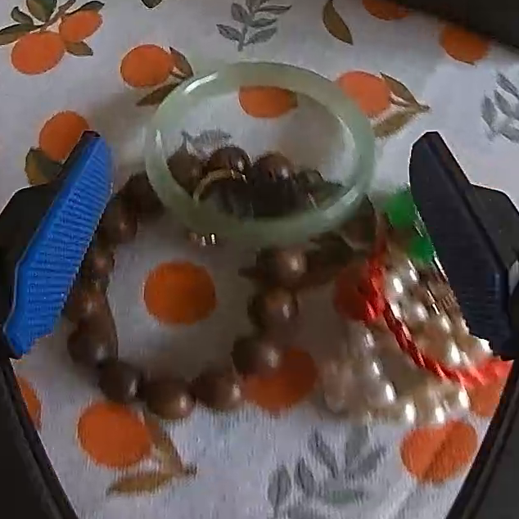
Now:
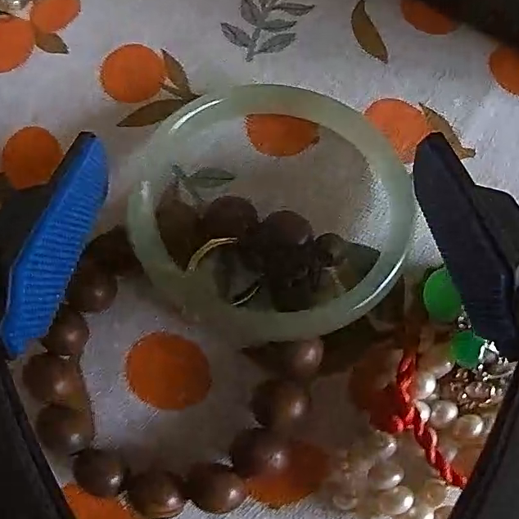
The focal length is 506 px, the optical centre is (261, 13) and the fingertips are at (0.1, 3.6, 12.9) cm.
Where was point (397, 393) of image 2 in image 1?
[370, 290]
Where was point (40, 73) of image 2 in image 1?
[70, 71]
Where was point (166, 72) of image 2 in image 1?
[174, 63]
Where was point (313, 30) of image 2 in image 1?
[291, 24]
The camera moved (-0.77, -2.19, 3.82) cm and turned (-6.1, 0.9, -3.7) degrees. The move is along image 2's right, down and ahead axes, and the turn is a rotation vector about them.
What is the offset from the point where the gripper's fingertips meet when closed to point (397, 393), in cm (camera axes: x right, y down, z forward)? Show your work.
Match in image 1: (370, 290)
Lens distortion: too large to triangulate
Depth ≈ 8.2 cm
Right of the camera ≈ 2.9 cm
Down from the camera ≈ 8.1 cm
From the fingertips = (right, down, depth) - fingertips = (2.9, 8.1, 8.2) - (0.1, 3.6, 12.9) = (2.8, 4.5, -4.7) cm
Is that point where the fingertips would close? no
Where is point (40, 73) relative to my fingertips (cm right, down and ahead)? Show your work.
Match in image 1: (70, 71)
Lens distortion: noticeable, but triangulation still works here
With the camera's turn undone = (70, 71) rotated by (6.1, -0.9, 3.7) degrees = (60, 4)
Disparity in y = 4 - 73 = -69 px
Pixels from centre = 4 - 13 = -9 px
Depth = (focal length · move down - pixels from centre · move ahead) / disparity = (506 · (-2.19) - (-9) · 3.82) / (-69) = (-1108.14 - (-34.38)) / (-69) = -1073.76 / (-69) = 15.6 cm
Right of the camera ≈ -7.4 cm
Down from the camera ≈ 2.0 cm
From the fingertips = (right, down, depth) - fingertips = (-7.4, 2.0, 15.6) - (0.1, 3.6, 12.9) = (-7.5, -1.6, 2.7) cm
Is that point where the fingertips would close? no
